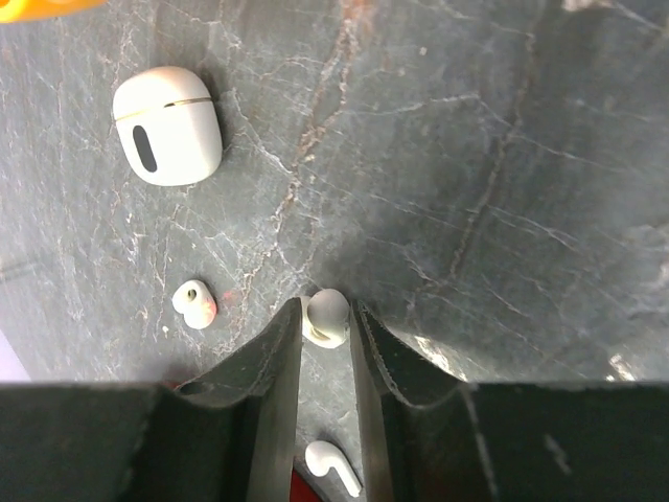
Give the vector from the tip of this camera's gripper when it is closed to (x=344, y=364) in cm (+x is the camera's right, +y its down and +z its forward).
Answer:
(0.7, 2.6, 2.0)

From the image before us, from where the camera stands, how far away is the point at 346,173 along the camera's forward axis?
135mm

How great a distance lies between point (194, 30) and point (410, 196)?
0.351 ft

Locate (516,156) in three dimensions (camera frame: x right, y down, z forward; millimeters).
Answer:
(46, -24, 101)

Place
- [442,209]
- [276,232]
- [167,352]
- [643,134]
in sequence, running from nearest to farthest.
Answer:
[643,134] → [442,209] → [276,232] → [167,352]

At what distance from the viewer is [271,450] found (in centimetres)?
8.1

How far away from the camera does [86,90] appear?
0.224 metres

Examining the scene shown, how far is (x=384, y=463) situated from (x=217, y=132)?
13.2 centimetres

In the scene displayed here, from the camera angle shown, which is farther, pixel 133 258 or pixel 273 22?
pixel 133 258

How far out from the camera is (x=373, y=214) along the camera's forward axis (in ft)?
0.439

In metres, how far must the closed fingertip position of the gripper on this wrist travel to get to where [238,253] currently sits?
0.060

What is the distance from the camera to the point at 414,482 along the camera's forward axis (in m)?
0.061

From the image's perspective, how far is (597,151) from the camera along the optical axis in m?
0.090

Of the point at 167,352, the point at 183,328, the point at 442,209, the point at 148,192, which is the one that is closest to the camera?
the point at 442,209

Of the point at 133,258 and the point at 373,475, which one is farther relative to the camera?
the point at 133,258

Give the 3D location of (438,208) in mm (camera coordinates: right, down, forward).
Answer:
(31, -13, 119)

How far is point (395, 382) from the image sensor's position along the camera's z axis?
3.04 inches

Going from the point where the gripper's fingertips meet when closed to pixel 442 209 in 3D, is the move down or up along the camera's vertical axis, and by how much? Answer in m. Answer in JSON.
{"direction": "up", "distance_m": 0.033}

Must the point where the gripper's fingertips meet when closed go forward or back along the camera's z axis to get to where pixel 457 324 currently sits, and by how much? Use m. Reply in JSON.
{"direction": "back", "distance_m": 0.020}

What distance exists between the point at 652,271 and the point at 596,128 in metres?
0.035

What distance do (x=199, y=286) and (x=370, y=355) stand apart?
0.140 m

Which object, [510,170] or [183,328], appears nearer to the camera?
[510,170]

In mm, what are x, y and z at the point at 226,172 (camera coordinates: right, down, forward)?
(-45, -34, 173)

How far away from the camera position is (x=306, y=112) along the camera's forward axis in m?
0.136

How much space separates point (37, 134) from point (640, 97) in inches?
13.73

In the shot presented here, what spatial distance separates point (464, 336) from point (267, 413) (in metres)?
0.076

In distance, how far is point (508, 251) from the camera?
111 millimetres
